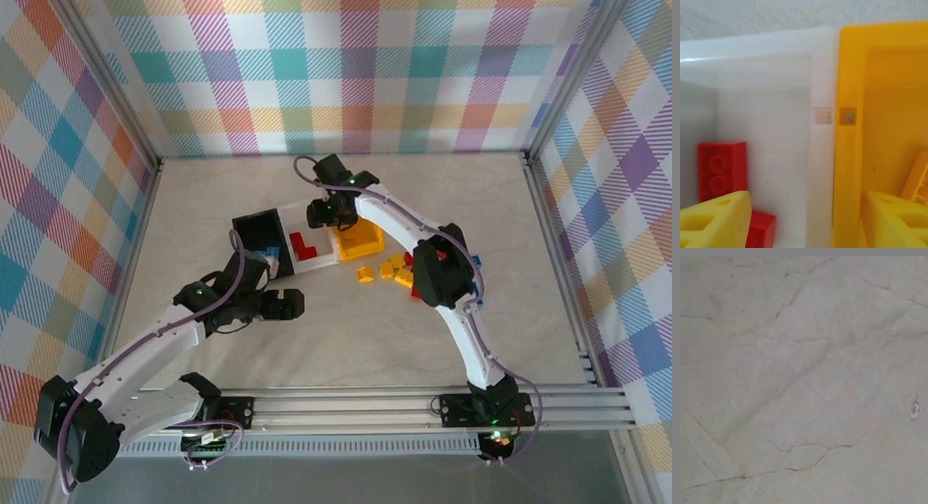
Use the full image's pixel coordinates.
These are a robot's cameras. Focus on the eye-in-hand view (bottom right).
How far back from the lens is point (697, 258) in mm? Roughly is fine.
=> 191
Is it point (701, 372) or point (896, 414) that's closer to the camera?
=> point (701, 372)
Give me the depth of the table near (820, 404). In mm, please. Roughly is fine.
=> 209
How far does point (804, 336) lie from the point of view of this shot in mm? Roughly is fine.
=> 206
is point (840, 409) further away than 100 mm from cam
=> yep
